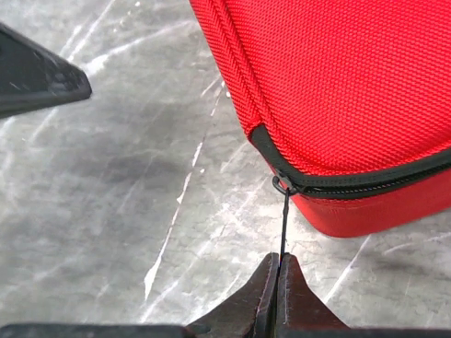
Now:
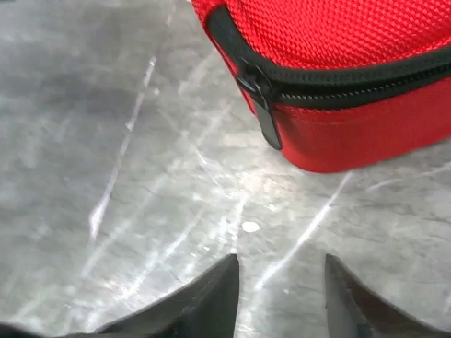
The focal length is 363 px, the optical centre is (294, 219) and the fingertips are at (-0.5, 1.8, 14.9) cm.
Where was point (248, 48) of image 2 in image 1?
[281, 157]
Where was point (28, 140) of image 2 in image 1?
[96, 212]
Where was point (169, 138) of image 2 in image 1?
[212, 210]
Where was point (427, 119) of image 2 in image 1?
[430, 197]
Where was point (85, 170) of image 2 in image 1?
[141, 237]
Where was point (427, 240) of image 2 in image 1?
[438, 298]
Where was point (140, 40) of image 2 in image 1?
[189, 129]
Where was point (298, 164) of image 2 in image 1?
[323, 231]
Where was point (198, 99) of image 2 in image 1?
[237, 177]
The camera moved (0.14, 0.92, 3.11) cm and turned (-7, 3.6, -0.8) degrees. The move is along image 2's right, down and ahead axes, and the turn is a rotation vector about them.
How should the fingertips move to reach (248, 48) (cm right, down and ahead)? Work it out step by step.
In image 1: (281, 157)
Lens distortion: small
With the camera's turn undone = (281, 157) rotated by (7, -3.6, 0.8) degrees = (259, 109)
Shift in y = 109 - 48 = 61 px
Pixels from centre = 109 - 219 = -110 px
Depth = (focal length × move down - pixels from centre × move ahead) / shift = (363 × 0.92 - (-110) × 3.11) / 61 = (333.96 - (-342.1)) / 61 = 676.06 / 61 = 11.1 cm
Right of the camera = (x - centre x) × depth / focal length = (248 - 294) × 11.1 / 363 = -1.4 cm
Down from the camera = (y - centre y) × depth / focal length = (48 - 219) × 11.1 / 363 = -5.2 cm
Offset = (right, down, depth) - fingertips = (-1.4, -5.2, 11.1) - (-0.5, 1.8, 14.9) = (-0.9, -7.0, -3.8) cm
Between the fingers? no
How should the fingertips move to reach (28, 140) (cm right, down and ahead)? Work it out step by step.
In image 1: (96, 212)
Lens distortion: small
With the camera's turn undone = (96, 212) rotated by (7, -3.6, 0.8) degrees = (63, 163)
Shift in x = 63 - 28 = 35 px
Pixels from centre = 63 - 294 = -231 px
Depth = (focal length × move right - pixels from centre × move ahead) / shift = (363 × 0.14 - (-231) × 3.11) / 35 = (50.82 - (-718.41)) / 35 = 769.23 / 35 = 22.0 cm
Right of the camera ≈ -16.3 cm
Down from the camera ≈ -4.8 cm
Offset = (right, down, depth) - fingertips = (-16.3, -4.8, 22.0) - (-0.5, 1.8, 14.9) = (-15.8, -6.6, 7.1) cm
Between the fingers? no
